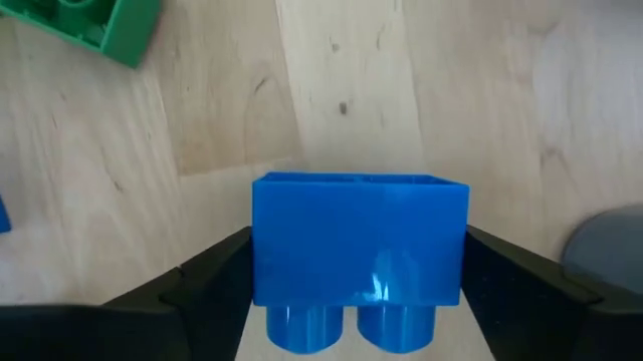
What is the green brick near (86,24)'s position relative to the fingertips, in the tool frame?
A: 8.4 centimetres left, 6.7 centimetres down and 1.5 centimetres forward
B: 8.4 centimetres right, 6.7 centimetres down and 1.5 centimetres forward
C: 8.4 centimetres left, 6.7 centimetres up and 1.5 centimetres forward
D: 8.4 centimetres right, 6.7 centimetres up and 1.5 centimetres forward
C

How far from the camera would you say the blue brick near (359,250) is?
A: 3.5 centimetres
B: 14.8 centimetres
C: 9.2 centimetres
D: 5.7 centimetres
C

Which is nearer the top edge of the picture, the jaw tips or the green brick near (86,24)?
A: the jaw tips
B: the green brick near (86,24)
B

